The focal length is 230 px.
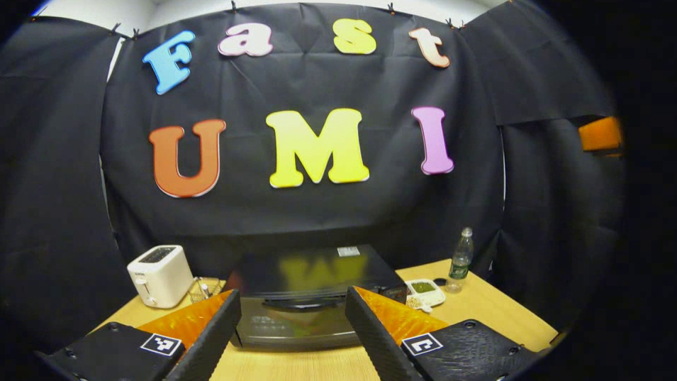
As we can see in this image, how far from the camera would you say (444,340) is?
0.065 meters

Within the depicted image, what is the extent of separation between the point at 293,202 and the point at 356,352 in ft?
1.635

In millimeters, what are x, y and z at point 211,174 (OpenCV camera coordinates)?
(-390, -60, 620)

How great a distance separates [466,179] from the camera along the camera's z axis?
80.0 centimetres

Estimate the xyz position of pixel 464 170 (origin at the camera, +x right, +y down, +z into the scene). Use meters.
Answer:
(0.505, -0.089, 0.795)

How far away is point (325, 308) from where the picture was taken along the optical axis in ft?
0.964

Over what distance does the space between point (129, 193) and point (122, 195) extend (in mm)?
35

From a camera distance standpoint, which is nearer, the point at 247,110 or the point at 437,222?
the point at 247,110

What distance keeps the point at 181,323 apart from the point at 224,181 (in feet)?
2.066

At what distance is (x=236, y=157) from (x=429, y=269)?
737 mm

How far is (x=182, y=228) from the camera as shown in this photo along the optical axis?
600 mm

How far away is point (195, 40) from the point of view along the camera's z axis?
22.45 inches

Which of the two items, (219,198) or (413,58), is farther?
(413,58)

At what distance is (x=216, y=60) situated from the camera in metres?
0.601

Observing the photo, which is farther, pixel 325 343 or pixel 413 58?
pixel 413 58

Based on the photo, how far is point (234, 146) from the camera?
63.3cm

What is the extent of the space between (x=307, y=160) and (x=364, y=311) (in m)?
0.610

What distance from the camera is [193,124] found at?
605mm

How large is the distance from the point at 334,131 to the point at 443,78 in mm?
563

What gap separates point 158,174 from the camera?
576 millimetres

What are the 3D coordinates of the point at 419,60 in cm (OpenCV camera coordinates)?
(35.7, -58.8, 73.7)
